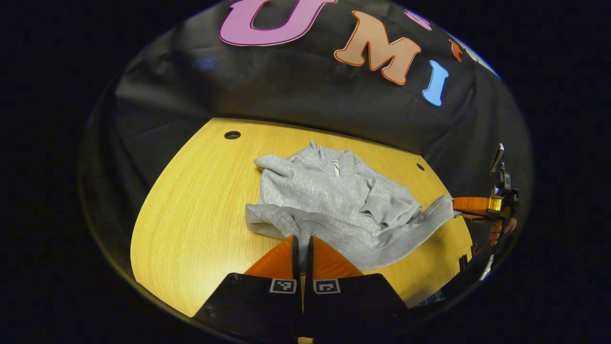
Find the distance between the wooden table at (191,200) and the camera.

9.1in.

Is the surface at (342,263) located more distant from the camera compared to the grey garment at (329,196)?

Nope.

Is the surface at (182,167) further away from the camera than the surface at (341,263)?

Yep.

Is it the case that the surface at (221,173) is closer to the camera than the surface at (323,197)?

Nope.

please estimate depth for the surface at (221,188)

10.8in.

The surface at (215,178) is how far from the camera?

11.4in.

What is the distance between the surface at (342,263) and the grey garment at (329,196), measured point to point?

6.9in.

